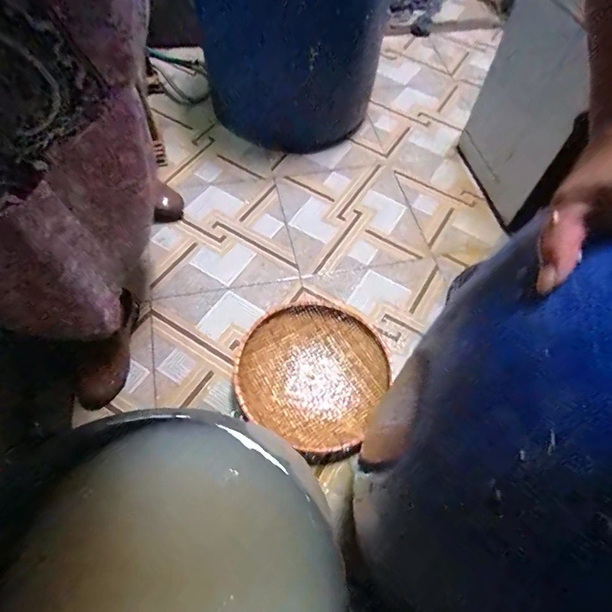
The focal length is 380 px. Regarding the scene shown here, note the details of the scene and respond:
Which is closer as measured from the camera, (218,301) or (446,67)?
(218,301)

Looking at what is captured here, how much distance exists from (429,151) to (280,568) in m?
1.33

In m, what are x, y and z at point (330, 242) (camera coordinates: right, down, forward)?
(0.072, -0.186, 1.130)

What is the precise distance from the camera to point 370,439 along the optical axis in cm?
82.4

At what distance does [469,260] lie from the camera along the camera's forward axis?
110.7 cm

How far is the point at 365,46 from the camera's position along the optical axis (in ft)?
3.79

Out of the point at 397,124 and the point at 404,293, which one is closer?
the point at 404,293

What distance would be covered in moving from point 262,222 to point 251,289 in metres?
0.25

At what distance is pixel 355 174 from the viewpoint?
1.26 metres

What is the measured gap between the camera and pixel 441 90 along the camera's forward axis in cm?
156.6

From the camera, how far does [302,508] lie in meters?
0.60

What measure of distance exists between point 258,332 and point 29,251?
18.83 inches

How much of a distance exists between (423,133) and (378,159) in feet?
0.89

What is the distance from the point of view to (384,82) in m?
1.45

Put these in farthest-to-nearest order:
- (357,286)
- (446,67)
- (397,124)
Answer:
1. (446,67)
2. (397,124)
3. (357,286)

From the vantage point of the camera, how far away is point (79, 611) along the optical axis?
61.7cm

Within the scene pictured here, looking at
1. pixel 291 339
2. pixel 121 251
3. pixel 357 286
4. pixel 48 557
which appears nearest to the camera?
pixel 48 557

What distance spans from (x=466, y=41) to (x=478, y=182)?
2.417 feet

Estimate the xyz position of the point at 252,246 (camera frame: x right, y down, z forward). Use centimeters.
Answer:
(-15.4, -17.1, 110.8)

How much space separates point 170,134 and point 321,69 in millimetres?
526

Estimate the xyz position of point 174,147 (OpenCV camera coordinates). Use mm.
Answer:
(-428, -516, 1275)

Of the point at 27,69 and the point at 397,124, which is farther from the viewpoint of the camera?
the point at 397,124

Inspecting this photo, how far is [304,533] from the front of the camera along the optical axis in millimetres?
582
